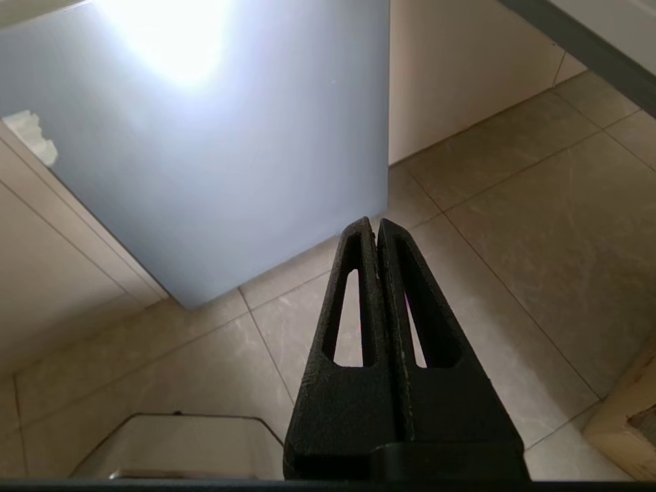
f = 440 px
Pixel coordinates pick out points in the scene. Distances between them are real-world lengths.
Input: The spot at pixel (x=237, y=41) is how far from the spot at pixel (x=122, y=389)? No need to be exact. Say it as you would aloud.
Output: Eighty-five centimetres
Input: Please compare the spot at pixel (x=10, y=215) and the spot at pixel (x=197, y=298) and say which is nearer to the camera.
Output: The spot at pixel (x=10, y=215)
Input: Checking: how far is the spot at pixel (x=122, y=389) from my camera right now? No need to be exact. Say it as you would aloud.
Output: One hundred eight centimetres
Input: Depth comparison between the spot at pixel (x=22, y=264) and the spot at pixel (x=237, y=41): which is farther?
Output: The spot at pixel (x=22, y=264)
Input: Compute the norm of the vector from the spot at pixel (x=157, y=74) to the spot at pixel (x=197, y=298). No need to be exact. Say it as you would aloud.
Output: Fifty-nine centimetres
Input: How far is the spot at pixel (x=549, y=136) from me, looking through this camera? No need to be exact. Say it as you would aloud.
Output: One hundred thirty-one centimetres
